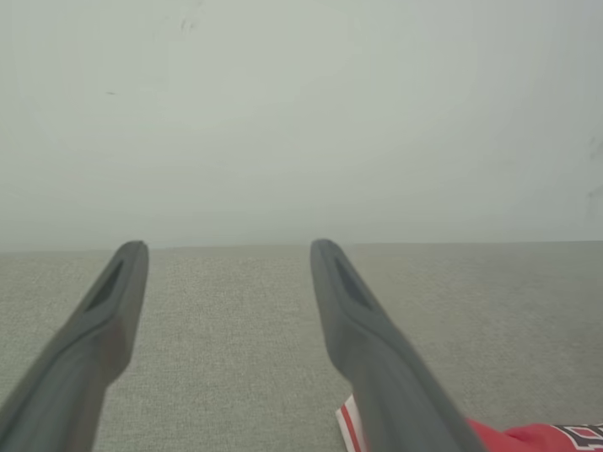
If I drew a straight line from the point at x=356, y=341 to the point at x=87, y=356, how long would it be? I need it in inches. 1.9
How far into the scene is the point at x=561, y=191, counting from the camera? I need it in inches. 32.0
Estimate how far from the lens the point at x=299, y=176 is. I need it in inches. 26.3
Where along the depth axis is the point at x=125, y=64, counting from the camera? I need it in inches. 21.1
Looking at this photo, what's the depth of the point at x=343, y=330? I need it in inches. 3.3
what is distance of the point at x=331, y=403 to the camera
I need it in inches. 11.7
